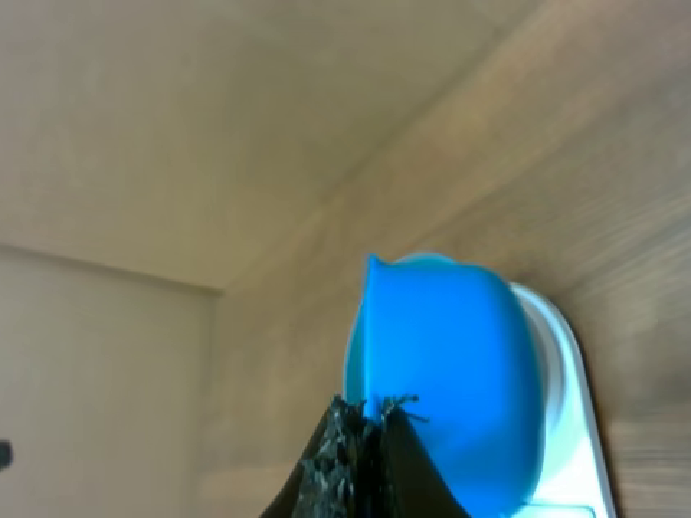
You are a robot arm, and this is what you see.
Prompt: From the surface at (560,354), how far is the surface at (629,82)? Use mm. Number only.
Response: 208

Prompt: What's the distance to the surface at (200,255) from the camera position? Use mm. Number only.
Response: 901

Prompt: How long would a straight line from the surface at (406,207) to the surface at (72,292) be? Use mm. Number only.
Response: 676

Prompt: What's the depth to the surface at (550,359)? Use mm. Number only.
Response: 303

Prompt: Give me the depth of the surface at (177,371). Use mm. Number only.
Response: 948

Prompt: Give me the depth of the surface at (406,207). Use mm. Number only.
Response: 536

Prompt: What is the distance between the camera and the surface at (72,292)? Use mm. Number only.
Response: 883

